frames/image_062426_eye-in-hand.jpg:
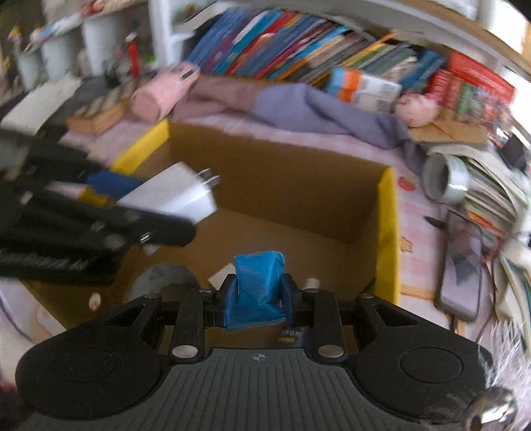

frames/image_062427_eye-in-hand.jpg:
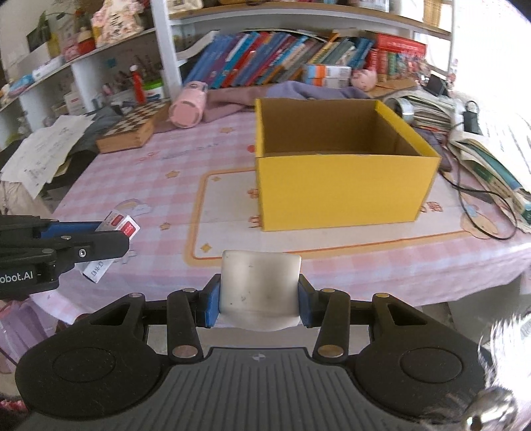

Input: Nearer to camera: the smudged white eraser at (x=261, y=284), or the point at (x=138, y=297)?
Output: point at (x=138, y=297)
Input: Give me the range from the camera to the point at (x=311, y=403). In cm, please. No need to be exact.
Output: 4
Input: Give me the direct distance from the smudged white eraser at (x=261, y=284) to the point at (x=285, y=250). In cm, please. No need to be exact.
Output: 19
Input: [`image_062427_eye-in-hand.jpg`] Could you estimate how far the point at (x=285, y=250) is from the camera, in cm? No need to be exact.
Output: 32
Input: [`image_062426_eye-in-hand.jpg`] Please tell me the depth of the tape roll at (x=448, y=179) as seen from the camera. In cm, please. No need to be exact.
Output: 31
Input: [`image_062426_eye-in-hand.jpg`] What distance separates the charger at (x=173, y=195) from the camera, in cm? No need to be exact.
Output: 14
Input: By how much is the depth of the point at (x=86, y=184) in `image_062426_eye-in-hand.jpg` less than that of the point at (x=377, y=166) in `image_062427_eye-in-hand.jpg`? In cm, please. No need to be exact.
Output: 13
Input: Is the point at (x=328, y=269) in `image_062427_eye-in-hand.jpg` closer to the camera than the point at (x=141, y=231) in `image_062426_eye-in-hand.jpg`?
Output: No.
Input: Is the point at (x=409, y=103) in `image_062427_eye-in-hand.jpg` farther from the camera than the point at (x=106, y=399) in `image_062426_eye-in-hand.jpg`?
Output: Yes.
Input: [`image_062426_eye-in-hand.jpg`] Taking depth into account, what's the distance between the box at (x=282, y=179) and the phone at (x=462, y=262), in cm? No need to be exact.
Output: 27
